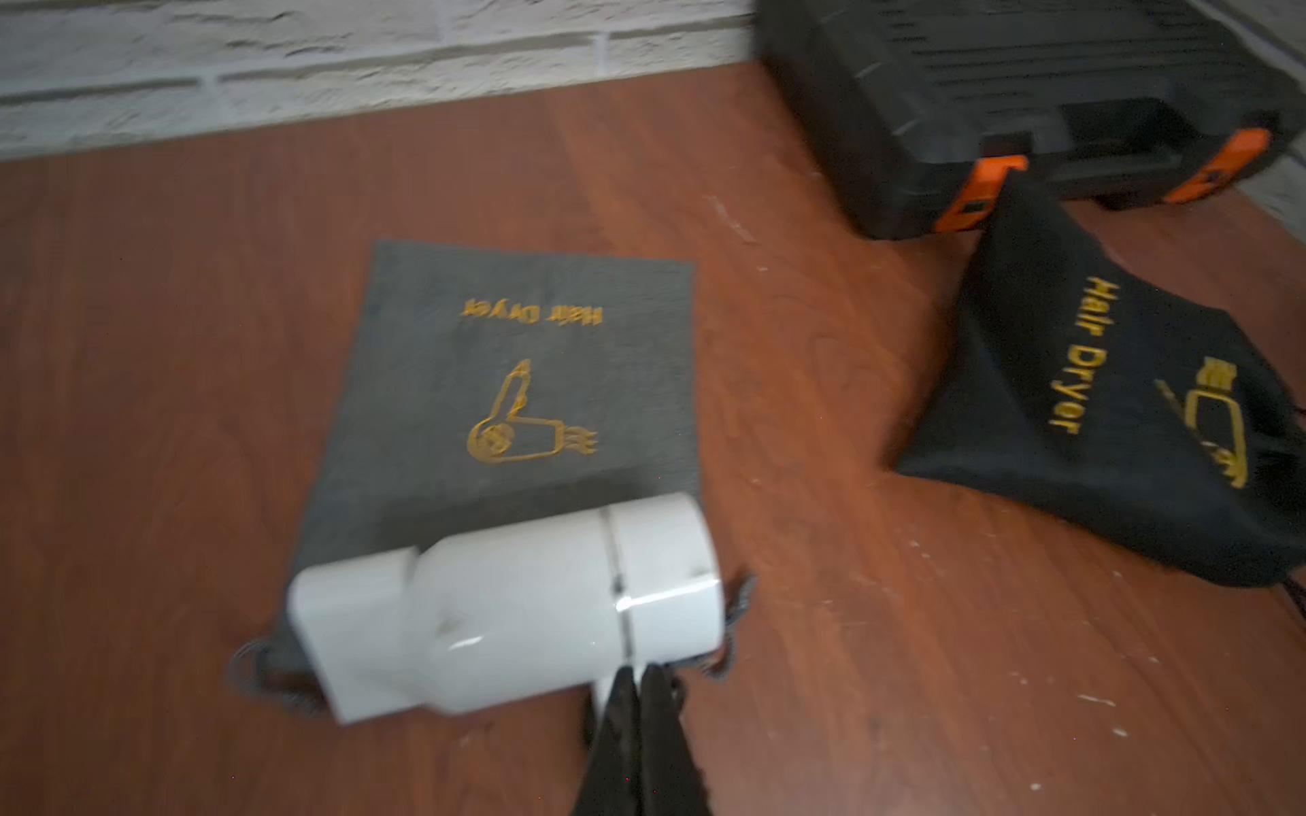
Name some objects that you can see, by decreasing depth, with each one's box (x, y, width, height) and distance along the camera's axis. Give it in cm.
- black plastic tool case: [758, 0, 548, 239], 34.0 cm
- gray drawstring bag: [231, 241, 468, 468], 27.7 cm
- black drawstring bag: [894, 173, 412, 413], 25.0 cm
- white hair dryer: [288, 494, 436, 230], 16.7 cm

